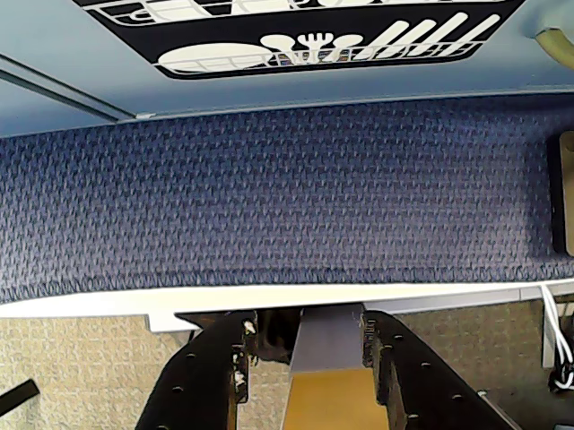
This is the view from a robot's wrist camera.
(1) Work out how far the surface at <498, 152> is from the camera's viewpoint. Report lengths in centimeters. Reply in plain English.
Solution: The depth of the surface at <498, 152> is 25.3 cm.
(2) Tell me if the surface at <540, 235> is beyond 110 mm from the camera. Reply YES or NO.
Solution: YES
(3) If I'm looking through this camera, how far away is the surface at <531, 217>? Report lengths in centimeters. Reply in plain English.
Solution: The camera is separated from the surface at <531, 217> by 25.6 cm.
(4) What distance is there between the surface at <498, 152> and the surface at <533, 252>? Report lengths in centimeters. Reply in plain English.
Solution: The actual distance between the surface at <498, 152> and the surface at <533, 252> is close to 4.8 cm.
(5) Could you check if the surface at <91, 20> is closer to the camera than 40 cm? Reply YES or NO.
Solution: YES
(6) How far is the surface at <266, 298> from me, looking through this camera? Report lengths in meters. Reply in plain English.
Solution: From where the picture was taken, the surface at <266, 298> is about 0.297 m away.
